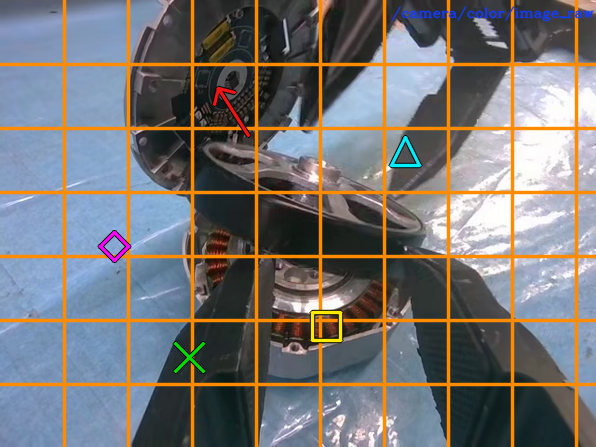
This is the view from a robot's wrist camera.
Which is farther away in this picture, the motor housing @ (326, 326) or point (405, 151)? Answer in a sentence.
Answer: Point (405, 151) is deeper.
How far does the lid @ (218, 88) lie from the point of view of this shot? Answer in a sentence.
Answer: Its depth is about 4.8 inches.
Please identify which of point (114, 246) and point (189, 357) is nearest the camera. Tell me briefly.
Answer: Point (189, 357), I think.
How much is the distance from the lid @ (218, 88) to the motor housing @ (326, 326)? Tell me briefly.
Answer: Estimated: 3.7 inches.
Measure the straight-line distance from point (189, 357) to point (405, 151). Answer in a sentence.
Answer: They're about 5.1 inches apart.
